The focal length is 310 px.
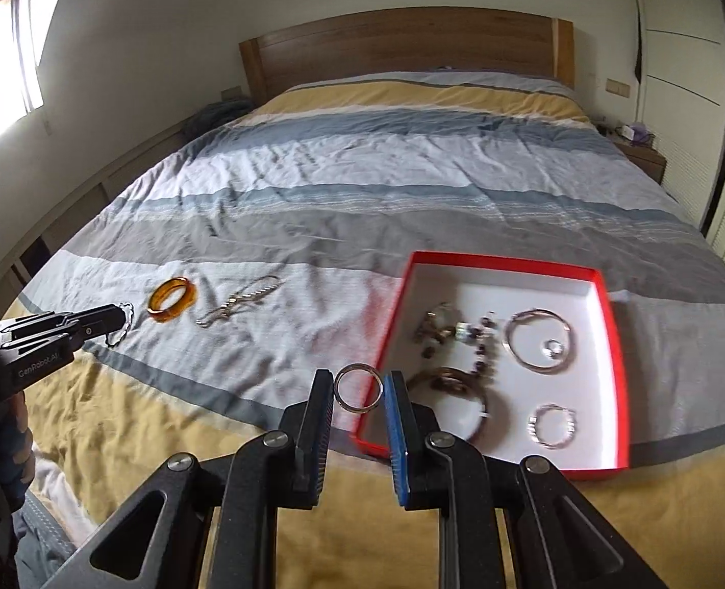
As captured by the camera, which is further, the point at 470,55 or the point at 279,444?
the point at 470,55

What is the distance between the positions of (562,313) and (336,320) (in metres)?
0.23

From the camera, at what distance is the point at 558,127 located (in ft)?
2.67

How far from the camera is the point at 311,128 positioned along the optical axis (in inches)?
37.01

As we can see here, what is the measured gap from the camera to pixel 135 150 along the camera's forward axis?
1299 mm

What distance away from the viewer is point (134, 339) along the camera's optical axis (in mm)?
336

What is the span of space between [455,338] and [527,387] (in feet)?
0.27

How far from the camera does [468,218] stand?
0.43 m

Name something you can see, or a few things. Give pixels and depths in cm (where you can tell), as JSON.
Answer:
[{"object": "small silver ring", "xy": [359, 394]}, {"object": "red box", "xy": [612, 340], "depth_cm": 20.8}]

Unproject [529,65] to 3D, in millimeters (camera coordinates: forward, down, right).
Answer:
(1107, -1165, 847)

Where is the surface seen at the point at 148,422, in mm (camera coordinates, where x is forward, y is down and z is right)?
(244, 129, -217)

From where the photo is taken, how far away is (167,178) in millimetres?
843

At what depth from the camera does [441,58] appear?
1.23m

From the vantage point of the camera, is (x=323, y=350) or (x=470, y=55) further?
(x=470, y=55)

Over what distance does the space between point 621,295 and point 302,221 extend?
45.4cm

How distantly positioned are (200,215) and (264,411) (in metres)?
0.48

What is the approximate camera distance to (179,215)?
59.9 cm

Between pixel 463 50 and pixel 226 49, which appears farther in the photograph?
pixel 226 49
